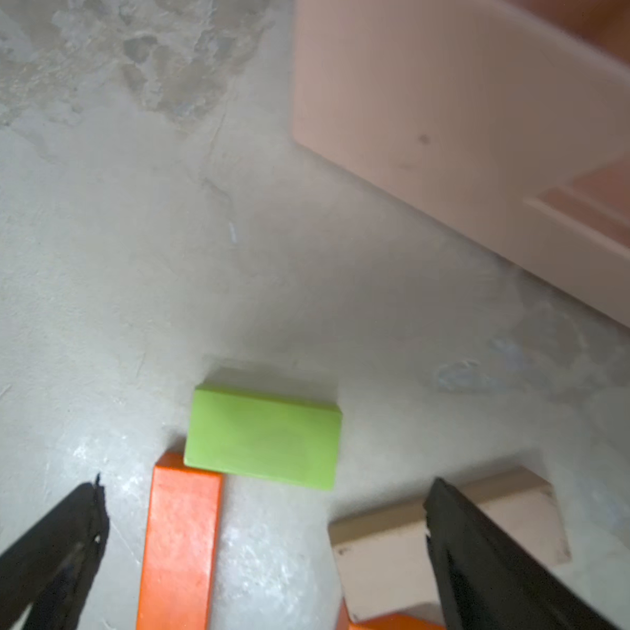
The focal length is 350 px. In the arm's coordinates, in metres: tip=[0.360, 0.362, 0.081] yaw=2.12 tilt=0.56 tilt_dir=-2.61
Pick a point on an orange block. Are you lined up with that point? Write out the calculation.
Orange block: pixel (178, 565)
Where the gripper would land: (266, 459)
Offset right in the image ~ -0.036 m
Offset up in the image ~ -0.043 m
Image right, in the arm's axes = (cos(yaw), sin(yaw)) = (cos(2.12), sin(2.12)) = (-0.522, 0.853)
Image up, in the arm's axes = (-sin(yaw), cos(yaw)) = (-0.853, -0.522)
Move = offset right * image right + offset up * image up = -0.036 * (-0.522, 0.853) + (-0.043) * (-0.853, -0.522) = (0.055, -0.008) m
New position = tip + move = (0.360, 0.362) + (0.055, -0.008) = (0.415, 0.354) m
Distance to move = sqrt(0.055**2 + (-0.008)**2) = 0.056 m
Lined up (within 0.02 m)? 0.056 >= 0.02, so no
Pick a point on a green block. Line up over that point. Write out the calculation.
Green block: pixel (262, 436)
Where the gripper would land: (266, 459)
Offset right in the image ~ -0.001 m
Offset up in the image ~ 0.008 m
Image right, in the arm's axes = (cos(yaw), sin(yaw)) = (cos(2.12), sin(2.12)) = (-0.522, 0.853)
Image up, in the arm's axes = (-sin(yaw), cos(yaw)) = (-0.853, -0.522)
Move = offset right * image right + offset up * image up = -0.001 * (-0.522, 0.853) + 0.008 * (-0.853, -0.522) = (-0.006, -0.005) m
New position = tip + move = (0.360, 0.362) + (-0.006, -0.005) = (0.354, 0.357) m
Distance to move = sqrt((-0.006)**2 + (-0.005)**2) = 0.008 m
Lined up already (within 0.02 m)? 0.008 < 0.02, so yes
